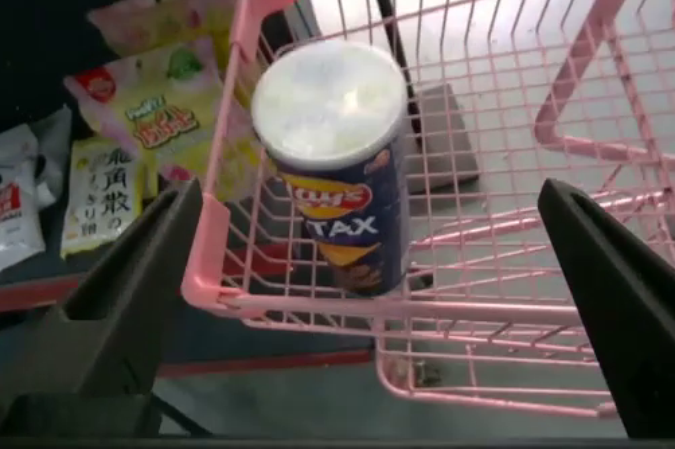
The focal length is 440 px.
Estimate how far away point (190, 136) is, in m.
0.476
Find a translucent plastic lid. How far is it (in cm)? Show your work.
Position in the image: (331, 97)
Edges: (252, 104), (405, 104)
Apparent span = 405 − 252 = 153 px
True span ≈ 6.7 cm
Distance = focal length × true span ÷ apparent span = 440 × 6.7 ÷ 153 = 19.3 cm
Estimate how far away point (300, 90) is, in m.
0.192
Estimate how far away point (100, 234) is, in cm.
58.2
